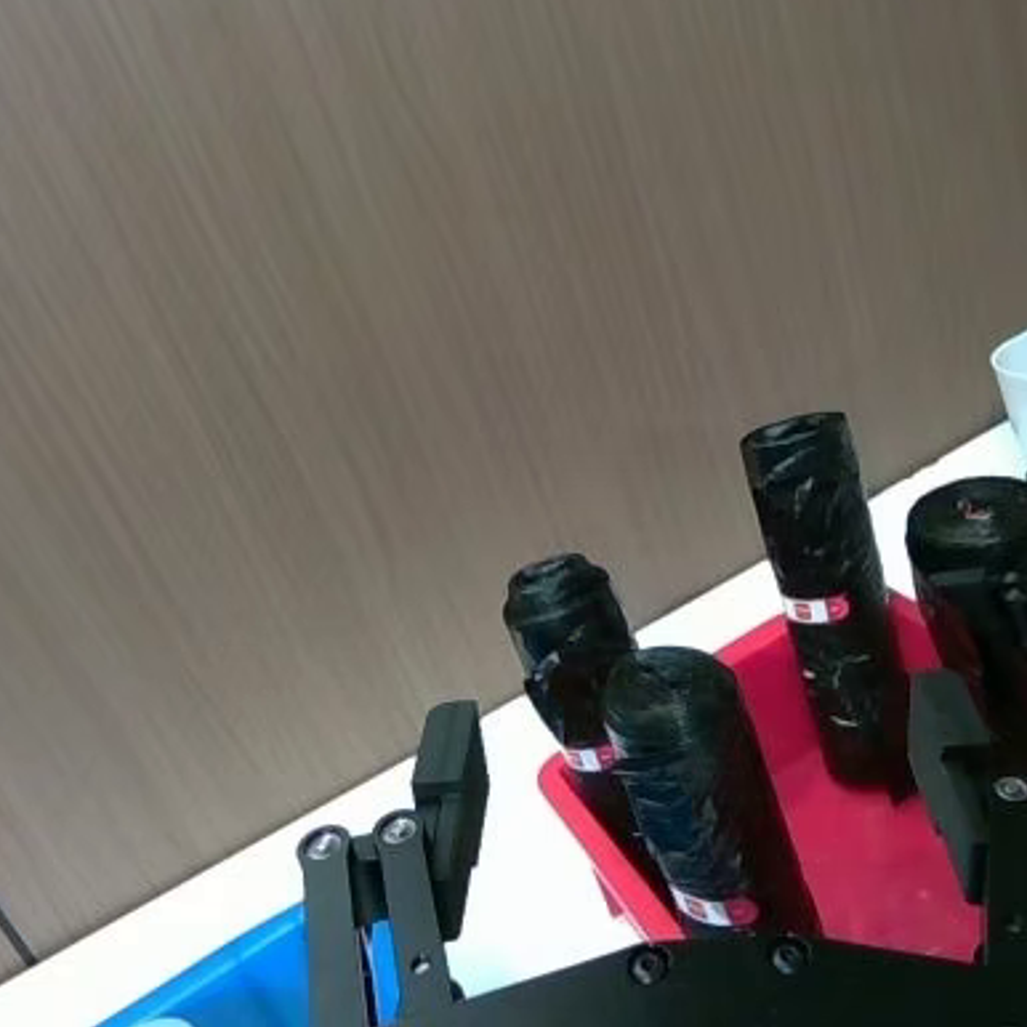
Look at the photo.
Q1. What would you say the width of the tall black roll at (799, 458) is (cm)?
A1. 4.3 cm

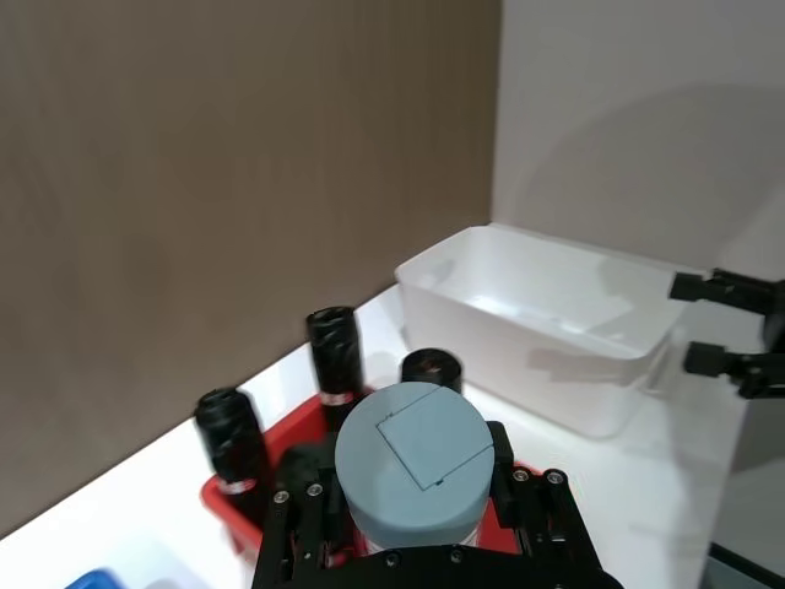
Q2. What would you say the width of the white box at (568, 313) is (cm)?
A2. 30.3 cm

